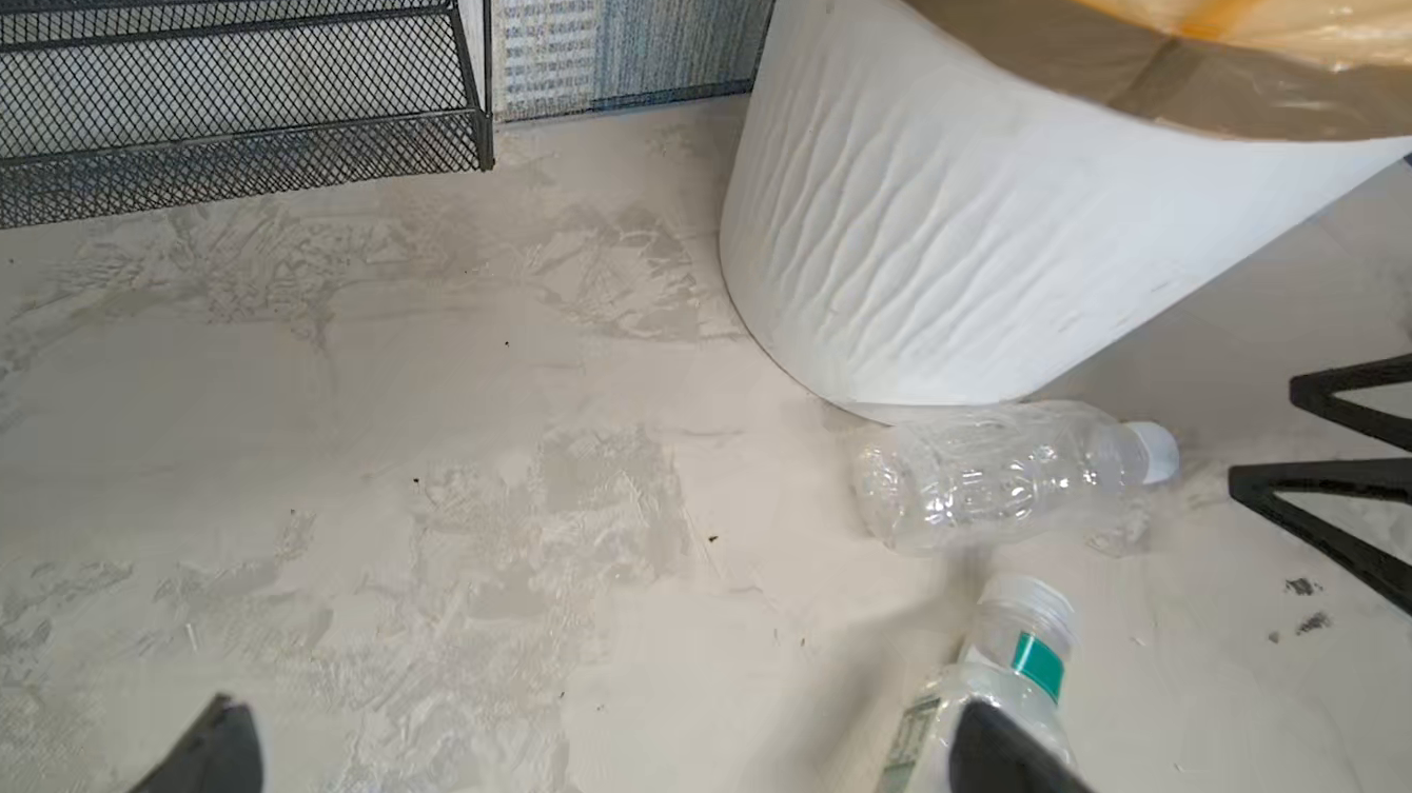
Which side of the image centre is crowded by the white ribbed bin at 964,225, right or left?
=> right
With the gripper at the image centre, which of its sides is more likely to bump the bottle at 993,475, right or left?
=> right
